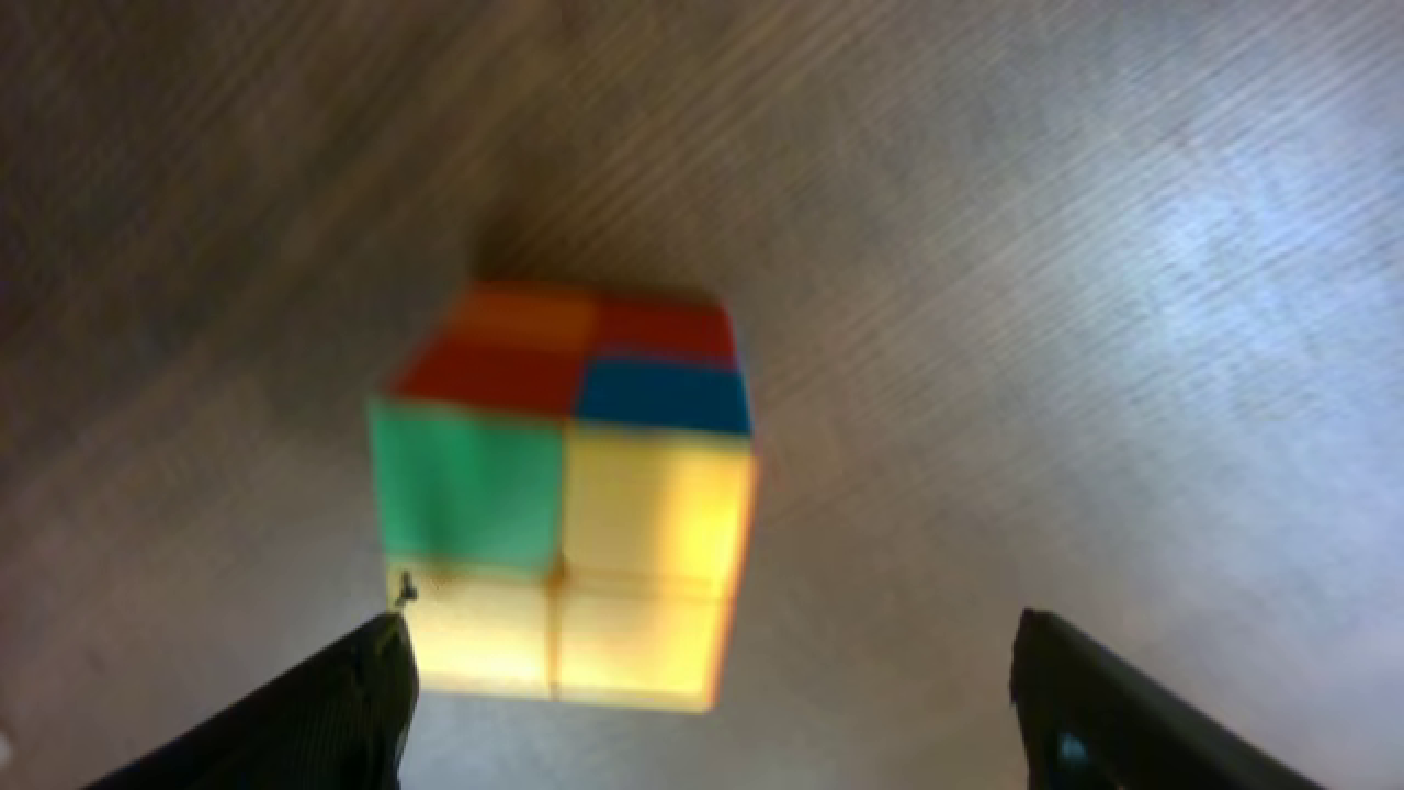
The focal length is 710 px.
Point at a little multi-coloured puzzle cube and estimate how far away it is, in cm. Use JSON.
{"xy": [562, 418], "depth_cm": 9.4}
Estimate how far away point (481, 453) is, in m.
0.09
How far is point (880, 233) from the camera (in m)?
0.13
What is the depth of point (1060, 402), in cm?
14.7
